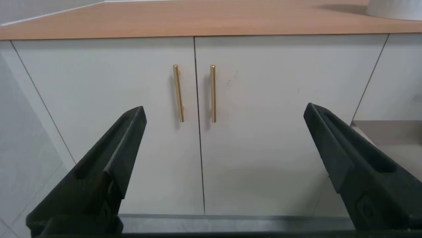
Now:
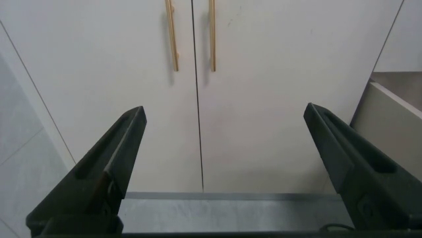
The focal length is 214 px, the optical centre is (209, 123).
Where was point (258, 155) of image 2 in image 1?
[254, 184]
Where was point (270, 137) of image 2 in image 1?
[264, 170]
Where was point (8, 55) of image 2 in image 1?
[35, 106]
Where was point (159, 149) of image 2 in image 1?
[166, 179]
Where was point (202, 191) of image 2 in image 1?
[203, 213]
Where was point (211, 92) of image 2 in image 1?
[212, 135]
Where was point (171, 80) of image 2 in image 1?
[176, 126]
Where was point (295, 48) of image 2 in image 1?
[285, 101]
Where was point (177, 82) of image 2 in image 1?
[182, 127]
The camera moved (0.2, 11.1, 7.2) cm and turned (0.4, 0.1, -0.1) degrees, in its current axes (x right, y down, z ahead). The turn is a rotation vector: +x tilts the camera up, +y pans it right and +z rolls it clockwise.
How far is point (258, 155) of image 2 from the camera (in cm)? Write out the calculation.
Same point in image 1: (254, 184)
Lens distortion: small
With the camera's turn undone = (254, 184) rotated by (-0.4, -0.1, 0.1) degrees = (254, 186)
Shift in y = 186 - 155 = 31 px
Pixels from centre = 186 - 123 = 63 px
Depth = (focal length * move down - pixels from centre * move ahead) / shift = (214 * 11.1 - 63 * 7.2) / 31 = (2375.4 - 453.6) / 31 = 1921.8 / 31 = 62.0 cm
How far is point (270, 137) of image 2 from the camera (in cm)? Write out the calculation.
Same point in image 1: (264, 170)
Lens distortion: small
With the camera's turn undone = (264, 170) rotated by (-0.4, -0.1, 0.1) degrees = (264, 172)
Shift in y = 172 - 137 = 35 px
Pixels from centre = 172 - 123 = 49 px
Depth = (focal length * move down - pixels from centre * move ahead) / shift = (214 * 11.1 - 49 * 7.2) / 35 = (2375.4 - 352.8) / 35 = 2022.6 / 35 = 57.8 cm
